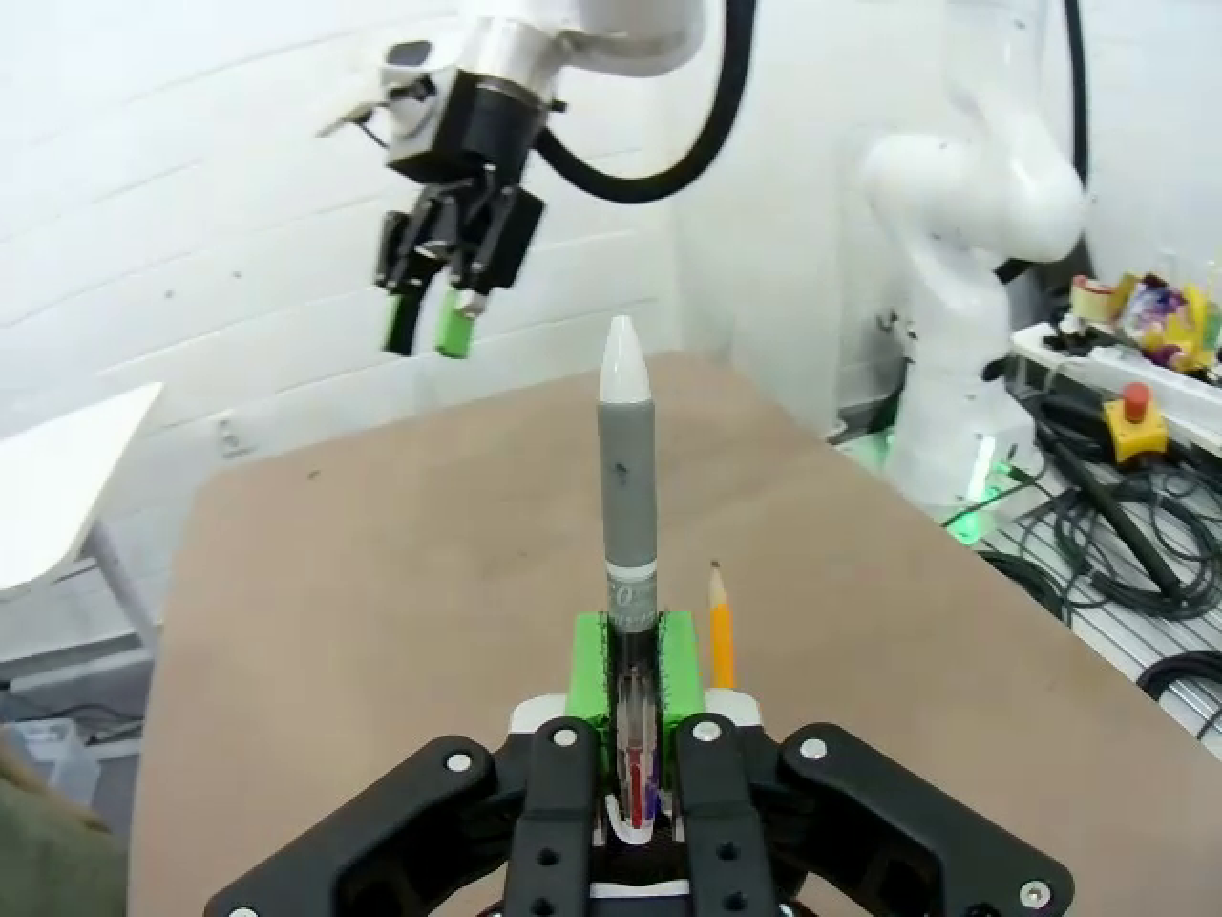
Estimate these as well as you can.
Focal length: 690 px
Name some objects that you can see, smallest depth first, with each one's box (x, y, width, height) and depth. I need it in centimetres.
1. red emergency stop button: [1123, 382, 28, 42], 65.5 cm
2. white table: [0, 384, 162, 271], 74.9 cm
3. white table: [1012, 323, 210, 134], 88.9 cm
4. clear plastic bin: [0, 718, 101, 90], 130.0 cm

